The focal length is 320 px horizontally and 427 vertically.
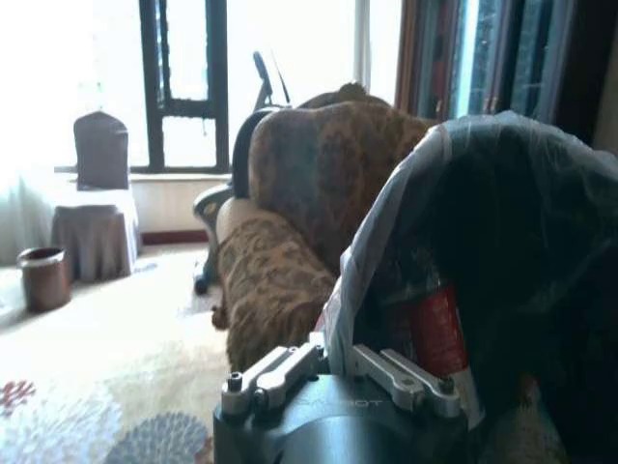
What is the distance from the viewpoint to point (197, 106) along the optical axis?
2.453m

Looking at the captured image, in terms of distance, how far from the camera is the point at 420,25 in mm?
3144

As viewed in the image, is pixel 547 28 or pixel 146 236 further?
pixel 146 236

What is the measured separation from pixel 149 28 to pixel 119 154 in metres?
0.739

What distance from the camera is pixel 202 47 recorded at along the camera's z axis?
2.381 m

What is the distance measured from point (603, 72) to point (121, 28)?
325.8 cm

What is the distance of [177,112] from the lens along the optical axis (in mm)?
2424

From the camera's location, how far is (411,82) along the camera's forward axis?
3.213 metres

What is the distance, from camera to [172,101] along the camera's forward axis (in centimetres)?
240.2

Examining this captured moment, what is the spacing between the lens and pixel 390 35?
3.215 meters

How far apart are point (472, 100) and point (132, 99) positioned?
2627 millimetres

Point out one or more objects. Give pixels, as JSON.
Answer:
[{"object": "red label", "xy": [436, 333]}, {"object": "trash bin", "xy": [521, 280]}]

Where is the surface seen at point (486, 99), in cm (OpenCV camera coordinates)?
(133.9, -77.6, 240.4)

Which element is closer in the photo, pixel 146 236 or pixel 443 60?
pixel 146 236

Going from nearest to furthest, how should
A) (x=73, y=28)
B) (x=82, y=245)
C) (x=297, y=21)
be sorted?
1. (x=82, y=245)
2. (x=73, y=28)
3. (x=297, y=21)

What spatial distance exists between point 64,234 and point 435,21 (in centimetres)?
320.3

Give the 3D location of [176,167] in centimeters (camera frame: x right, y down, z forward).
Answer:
(-110.1, -39.9, 253.3)

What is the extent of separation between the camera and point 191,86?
7.922ft
